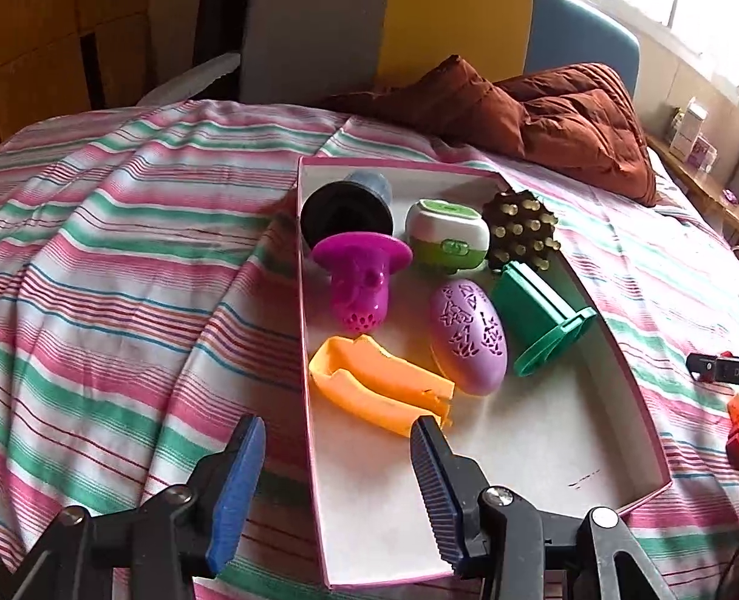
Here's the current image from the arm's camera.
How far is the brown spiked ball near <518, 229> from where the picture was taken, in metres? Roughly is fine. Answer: 0.24 metres
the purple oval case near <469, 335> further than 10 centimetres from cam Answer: Yes
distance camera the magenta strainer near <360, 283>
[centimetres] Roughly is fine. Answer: 20 centimetres
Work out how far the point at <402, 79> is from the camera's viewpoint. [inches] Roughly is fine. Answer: 34 inches
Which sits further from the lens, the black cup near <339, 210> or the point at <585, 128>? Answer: The point at <585, 128>
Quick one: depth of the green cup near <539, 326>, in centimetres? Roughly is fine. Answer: 20 centimetres
